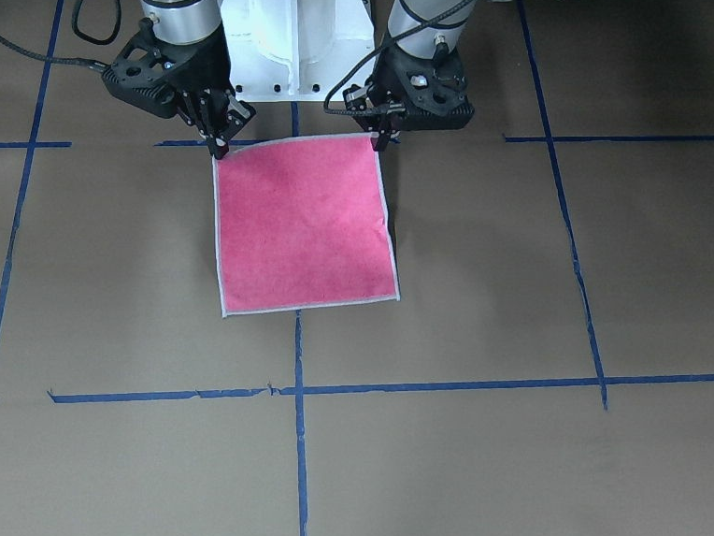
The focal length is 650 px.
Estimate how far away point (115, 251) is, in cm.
90.7
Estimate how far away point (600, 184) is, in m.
0.988
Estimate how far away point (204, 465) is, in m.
0.790
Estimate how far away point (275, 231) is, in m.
0.907
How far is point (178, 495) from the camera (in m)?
0.775
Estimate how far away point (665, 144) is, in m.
1.021
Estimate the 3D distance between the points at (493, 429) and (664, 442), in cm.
21.8
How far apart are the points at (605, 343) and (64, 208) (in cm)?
78.4
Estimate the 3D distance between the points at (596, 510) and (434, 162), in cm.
53.9
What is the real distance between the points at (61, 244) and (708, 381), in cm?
90.6
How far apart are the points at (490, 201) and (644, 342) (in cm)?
29.5
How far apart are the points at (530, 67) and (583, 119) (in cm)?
12.6
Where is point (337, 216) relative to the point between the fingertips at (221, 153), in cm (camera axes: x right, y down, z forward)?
14.8, 6.7, 8.6
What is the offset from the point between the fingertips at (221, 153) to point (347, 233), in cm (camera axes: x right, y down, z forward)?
16.1, 9.1, 9.0
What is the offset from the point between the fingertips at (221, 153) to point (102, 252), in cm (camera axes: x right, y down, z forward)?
-18.2, 11.8, 7.6
